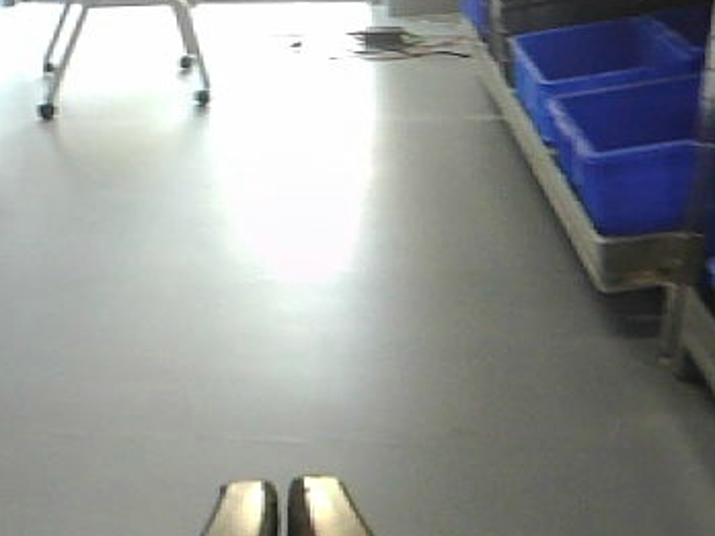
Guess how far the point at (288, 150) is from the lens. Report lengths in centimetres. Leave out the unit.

295.3

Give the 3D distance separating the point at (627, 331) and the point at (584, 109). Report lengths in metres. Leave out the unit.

0.471

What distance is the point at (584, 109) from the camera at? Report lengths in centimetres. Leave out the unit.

214.9

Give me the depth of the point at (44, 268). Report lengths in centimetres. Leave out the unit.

228.0

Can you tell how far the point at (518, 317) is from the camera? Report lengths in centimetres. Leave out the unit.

207.5

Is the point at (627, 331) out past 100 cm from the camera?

Yes

